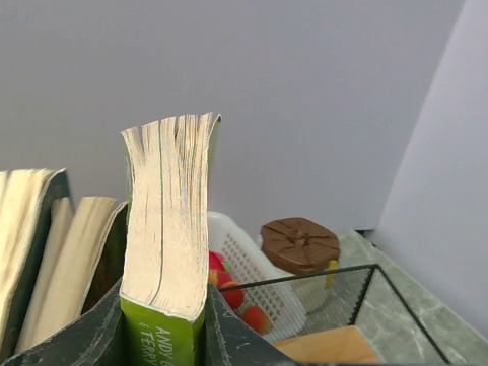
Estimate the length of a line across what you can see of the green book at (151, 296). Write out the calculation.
True span ≈ 2.4 cm
Edges: (120, 295), (205, 299)
Apparent span = √((205 - 120)² + (299 - 295)²) = 85 px
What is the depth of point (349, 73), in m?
0.557
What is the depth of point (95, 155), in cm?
51.0
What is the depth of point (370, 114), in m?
0.615
